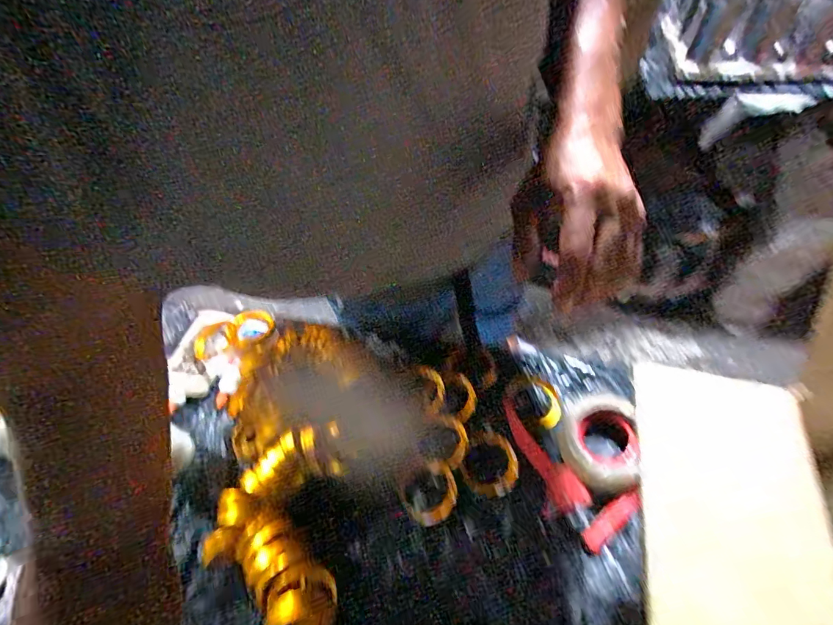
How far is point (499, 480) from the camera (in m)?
0.547
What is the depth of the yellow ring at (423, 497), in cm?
53.3
